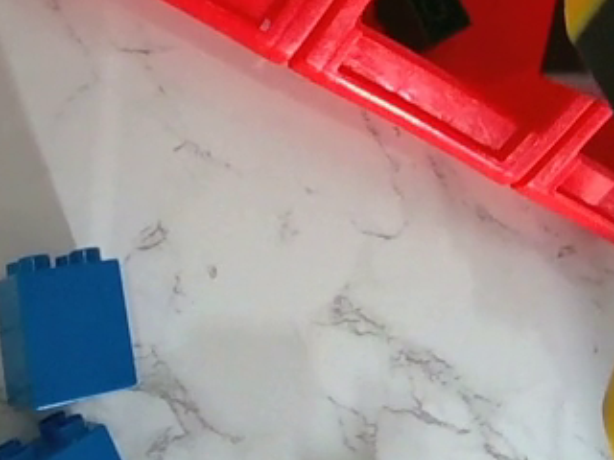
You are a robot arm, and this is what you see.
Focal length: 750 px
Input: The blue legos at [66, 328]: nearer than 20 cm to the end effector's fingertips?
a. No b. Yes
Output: b
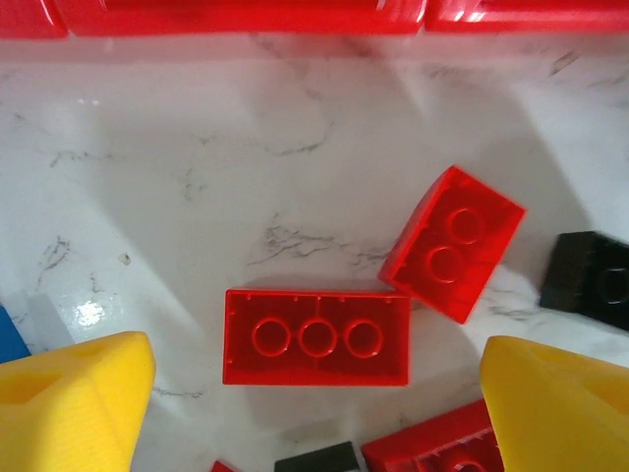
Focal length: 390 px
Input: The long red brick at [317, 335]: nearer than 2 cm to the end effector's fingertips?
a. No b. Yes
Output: a
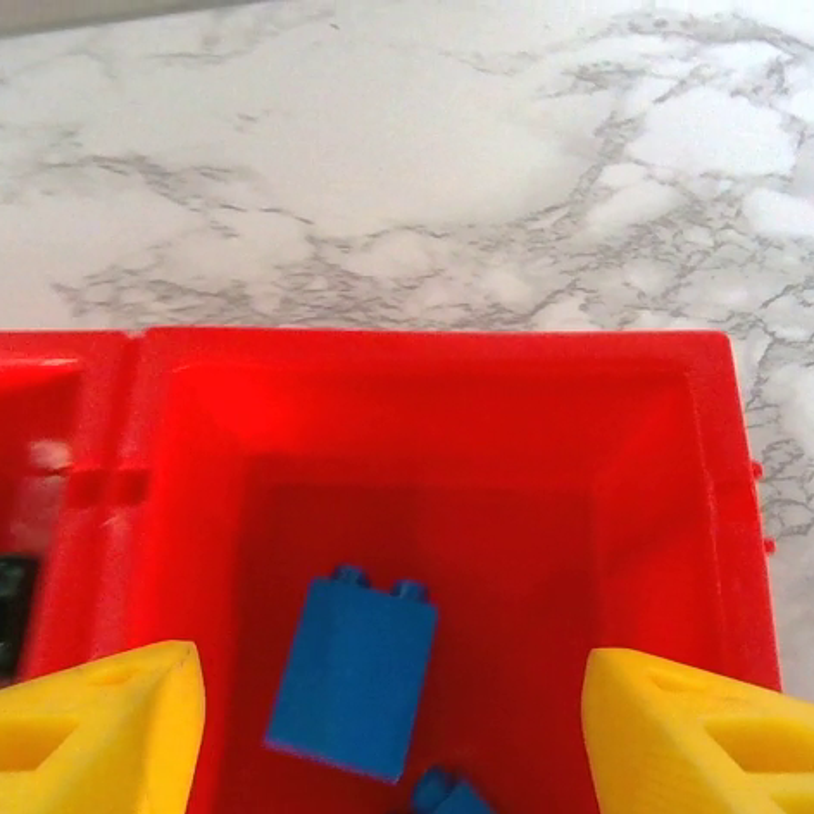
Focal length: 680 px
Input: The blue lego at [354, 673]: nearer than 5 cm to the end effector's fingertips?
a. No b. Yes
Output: a
